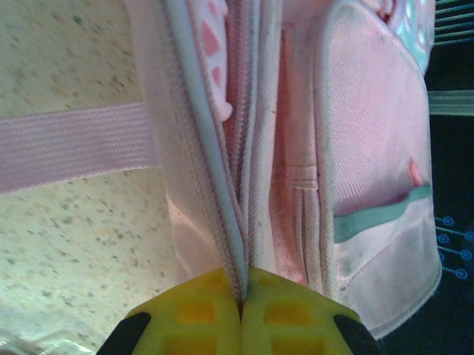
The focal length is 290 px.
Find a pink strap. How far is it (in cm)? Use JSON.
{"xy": [74, 144], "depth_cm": 12.4}
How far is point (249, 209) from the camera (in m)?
0.091
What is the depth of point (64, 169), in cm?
12.5
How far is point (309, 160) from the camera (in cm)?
11.8
